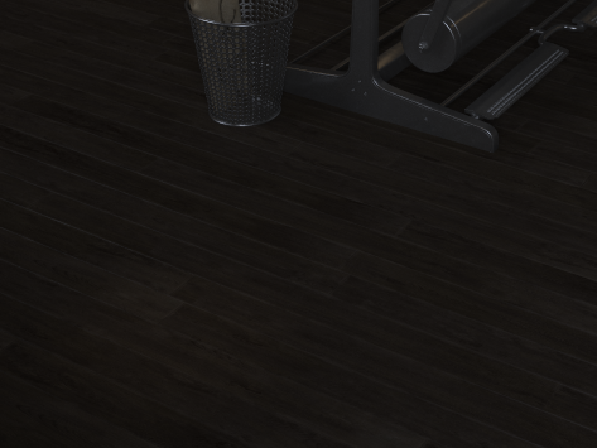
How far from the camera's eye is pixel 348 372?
2.60m

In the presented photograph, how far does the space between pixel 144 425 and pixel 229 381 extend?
0.75ft

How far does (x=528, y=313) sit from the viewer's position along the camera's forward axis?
2782mm

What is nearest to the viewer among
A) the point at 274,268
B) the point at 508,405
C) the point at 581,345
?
the point at 508,405

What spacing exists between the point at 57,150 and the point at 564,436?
1.85 metres

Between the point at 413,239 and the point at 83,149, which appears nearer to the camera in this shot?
the point at 413,239

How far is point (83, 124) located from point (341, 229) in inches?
40.4

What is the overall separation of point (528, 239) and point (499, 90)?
79 cm

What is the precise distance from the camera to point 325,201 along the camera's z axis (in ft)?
10.6

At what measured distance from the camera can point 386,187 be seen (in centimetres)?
331

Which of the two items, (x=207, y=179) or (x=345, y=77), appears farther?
(x=345, y=77)

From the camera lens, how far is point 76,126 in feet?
11.9

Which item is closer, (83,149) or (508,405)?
(508,405)

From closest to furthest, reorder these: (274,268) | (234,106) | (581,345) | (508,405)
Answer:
(508,405), (581,345), (274,268), (234,106)

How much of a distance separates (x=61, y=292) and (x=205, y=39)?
42.0 inches

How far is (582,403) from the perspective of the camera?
98.2 inches

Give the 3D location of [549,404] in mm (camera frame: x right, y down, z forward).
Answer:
(568, 408, 2492)

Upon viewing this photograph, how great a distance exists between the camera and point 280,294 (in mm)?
2857

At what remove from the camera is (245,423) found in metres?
2.45

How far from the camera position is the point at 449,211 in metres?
3.20

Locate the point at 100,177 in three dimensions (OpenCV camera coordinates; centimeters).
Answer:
(-59, -14, 336)

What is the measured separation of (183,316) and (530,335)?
86cm

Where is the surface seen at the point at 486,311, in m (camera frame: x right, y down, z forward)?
(0.47, 0.22, 2.79)
